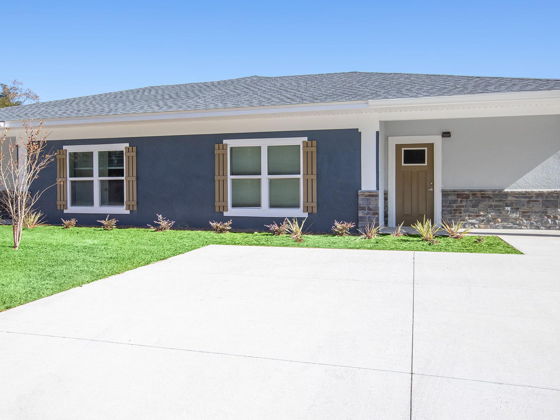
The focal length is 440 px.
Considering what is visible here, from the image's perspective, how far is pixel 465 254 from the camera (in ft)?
24.0

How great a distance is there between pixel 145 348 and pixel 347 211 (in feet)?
23.7

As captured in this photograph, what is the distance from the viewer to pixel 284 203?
34.5 ft

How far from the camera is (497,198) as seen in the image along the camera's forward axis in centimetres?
1117

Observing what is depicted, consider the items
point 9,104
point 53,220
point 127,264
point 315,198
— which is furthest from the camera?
point 9,104

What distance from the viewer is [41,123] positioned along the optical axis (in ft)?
33.7

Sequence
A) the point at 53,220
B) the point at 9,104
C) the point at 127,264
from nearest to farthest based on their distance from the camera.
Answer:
1. the point at 127,264
2. the point at 53,220
3. the point at 9,104

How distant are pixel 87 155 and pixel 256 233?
5336 millimetres

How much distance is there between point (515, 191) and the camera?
435 inches

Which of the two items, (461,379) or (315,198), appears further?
(315,198)

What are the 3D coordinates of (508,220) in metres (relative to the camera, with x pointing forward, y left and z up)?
(11.16, -5.63, -0.24)

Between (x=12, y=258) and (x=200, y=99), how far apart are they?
6277mm

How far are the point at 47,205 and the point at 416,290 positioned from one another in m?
10.7

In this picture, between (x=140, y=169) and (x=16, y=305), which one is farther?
(x=140, y=169)

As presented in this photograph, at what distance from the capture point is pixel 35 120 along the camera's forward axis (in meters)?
11.0

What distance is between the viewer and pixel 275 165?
34.2 ft

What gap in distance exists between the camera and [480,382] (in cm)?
276

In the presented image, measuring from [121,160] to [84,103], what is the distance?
293 centimetres

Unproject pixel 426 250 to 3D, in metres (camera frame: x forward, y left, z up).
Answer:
(7.67, -2.50, -0.69)

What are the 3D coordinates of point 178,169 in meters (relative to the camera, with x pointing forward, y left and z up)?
(10.99, 2.54, 1.02)

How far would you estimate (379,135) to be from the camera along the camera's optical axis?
998cm

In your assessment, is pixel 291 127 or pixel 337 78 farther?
pixel 337 78

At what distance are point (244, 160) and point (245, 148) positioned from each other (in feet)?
0.96
